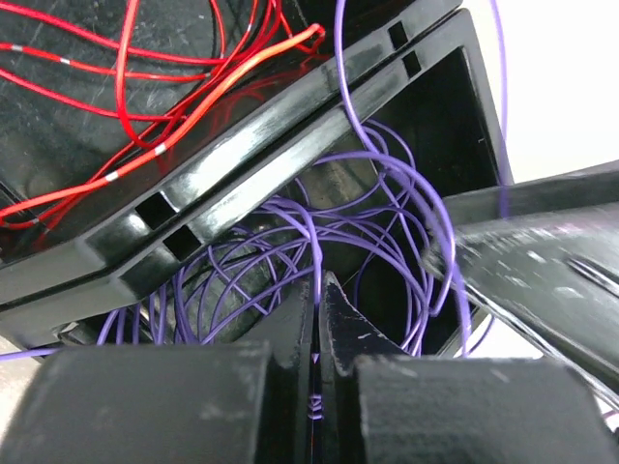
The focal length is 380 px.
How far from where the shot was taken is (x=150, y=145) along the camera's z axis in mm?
126

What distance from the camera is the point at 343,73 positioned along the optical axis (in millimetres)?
104

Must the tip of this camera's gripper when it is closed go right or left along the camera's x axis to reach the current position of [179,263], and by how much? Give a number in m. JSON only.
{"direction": "left", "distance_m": 0.034}

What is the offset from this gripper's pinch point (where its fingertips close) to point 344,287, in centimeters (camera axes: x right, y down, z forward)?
(1.6, 1.2, 6.8)

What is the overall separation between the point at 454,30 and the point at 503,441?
0.133m

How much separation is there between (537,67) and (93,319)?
33.8cm

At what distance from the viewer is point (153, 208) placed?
8.7cm

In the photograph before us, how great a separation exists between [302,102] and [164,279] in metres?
0.058

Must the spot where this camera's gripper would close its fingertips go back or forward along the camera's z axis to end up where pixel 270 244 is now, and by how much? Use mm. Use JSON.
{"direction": "forward", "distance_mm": 37}

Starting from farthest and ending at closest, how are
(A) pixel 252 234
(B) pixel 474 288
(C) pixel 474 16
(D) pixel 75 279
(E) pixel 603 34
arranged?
(E) pixel 603 34, (C) pixel 474 16, (A) pixel 252 234, (B) pixel 474 288, (D) pixel 75 279

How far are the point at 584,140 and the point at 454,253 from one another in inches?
13.33

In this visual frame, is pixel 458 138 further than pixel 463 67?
Yes

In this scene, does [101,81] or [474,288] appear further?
[101,81]

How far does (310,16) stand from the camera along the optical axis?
17.4cm

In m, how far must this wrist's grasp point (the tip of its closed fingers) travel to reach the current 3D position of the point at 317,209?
0.056

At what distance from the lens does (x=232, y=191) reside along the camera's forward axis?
95mm

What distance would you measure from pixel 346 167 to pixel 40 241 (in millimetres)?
144

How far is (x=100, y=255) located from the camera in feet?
0.272

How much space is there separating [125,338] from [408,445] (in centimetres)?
12.1

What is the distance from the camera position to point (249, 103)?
0.342 feet

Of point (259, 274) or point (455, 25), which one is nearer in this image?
point (455, 25)

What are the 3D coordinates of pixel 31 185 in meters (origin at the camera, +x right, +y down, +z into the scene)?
(-0.103, -0.017, 0.135)

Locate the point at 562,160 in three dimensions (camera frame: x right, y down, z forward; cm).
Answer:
(22.4, -6.5, 33.8)

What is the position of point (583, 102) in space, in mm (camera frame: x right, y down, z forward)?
(246, -119, 341)

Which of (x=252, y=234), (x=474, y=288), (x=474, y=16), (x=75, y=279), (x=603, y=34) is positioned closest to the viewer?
(x=75, y=279)

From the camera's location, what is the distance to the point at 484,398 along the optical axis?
0.102 feet

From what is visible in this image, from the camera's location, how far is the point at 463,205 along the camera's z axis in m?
0.126
